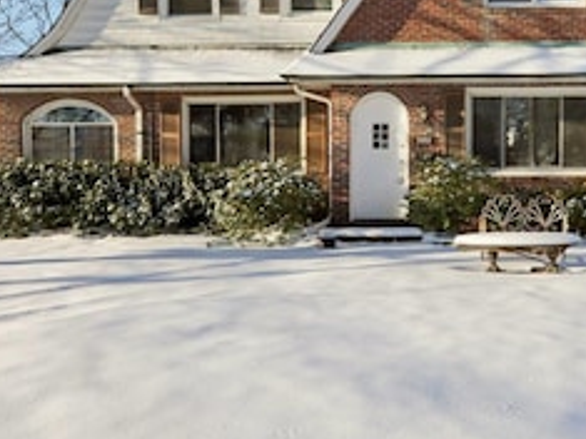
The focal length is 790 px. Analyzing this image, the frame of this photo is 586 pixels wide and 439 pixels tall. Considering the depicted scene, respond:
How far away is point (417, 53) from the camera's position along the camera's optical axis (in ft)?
44.9

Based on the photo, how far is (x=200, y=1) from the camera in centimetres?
1706

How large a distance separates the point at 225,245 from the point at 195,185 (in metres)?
1.91

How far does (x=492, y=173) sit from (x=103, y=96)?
787cm

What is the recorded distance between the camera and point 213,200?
14.2 meters

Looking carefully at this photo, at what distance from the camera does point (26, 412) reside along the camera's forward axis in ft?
17.3

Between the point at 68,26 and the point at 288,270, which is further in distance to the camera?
the point at 68,26

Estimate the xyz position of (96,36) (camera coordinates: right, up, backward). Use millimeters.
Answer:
(-3989, 3888, -17562)

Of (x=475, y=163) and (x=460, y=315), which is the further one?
(x=475, y=163)

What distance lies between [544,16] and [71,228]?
9.20m

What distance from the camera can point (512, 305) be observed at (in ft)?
23.8

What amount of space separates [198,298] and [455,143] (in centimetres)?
655

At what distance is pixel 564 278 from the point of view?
338 inches

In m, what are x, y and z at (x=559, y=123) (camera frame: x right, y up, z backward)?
(4.61, 1.65, -13.16)

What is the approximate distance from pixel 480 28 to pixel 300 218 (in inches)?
181

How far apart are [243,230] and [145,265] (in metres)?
2.39

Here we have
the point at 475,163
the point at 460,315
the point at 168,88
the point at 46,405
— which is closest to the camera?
the point at 46,405

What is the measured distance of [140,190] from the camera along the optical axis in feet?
48.5

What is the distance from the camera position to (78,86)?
1612 cm

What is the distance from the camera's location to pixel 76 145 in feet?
55.8

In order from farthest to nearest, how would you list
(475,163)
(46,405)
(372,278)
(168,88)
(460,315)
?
(168,88)
(475,163)
(372,278)
(460,315)
(46,405)

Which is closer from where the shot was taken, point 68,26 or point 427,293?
point 427,293

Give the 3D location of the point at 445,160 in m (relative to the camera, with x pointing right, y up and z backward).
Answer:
(2.54, 0.98, -13.10)
